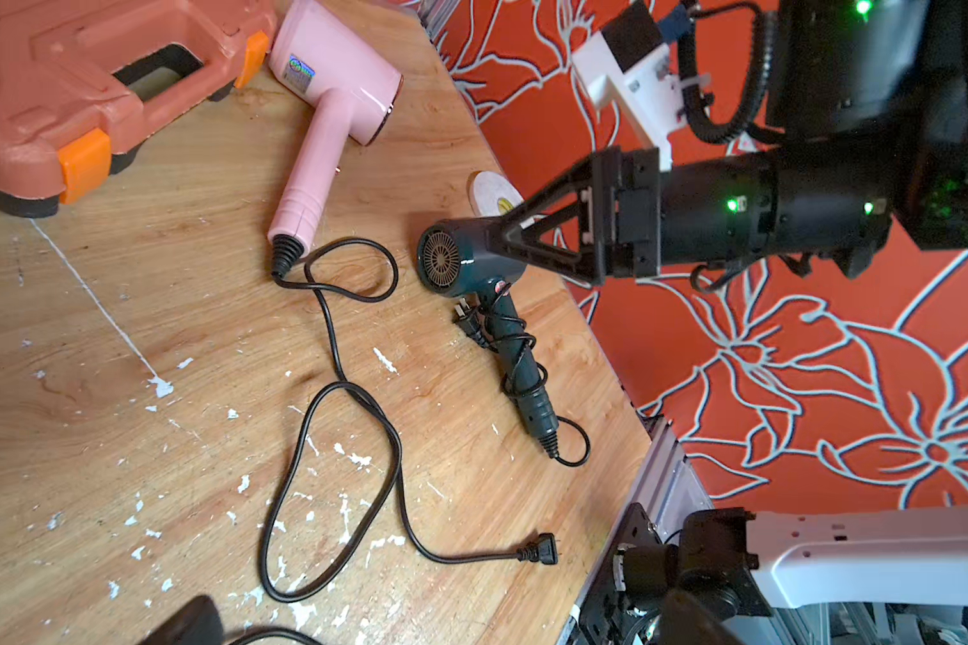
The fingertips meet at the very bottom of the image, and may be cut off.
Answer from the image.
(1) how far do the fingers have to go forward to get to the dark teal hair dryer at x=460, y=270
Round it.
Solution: 35 centimeters from the fingertips.
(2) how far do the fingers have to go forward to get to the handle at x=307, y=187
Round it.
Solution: 34 centimeters from the fingertips.
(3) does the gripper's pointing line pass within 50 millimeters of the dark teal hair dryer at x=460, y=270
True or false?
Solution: True
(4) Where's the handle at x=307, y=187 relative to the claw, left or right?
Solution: Confirmed: left.
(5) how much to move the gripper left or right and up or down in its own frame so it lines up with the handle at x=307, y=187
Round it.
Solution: Move 11 centimeters left and 5 centimeters up.
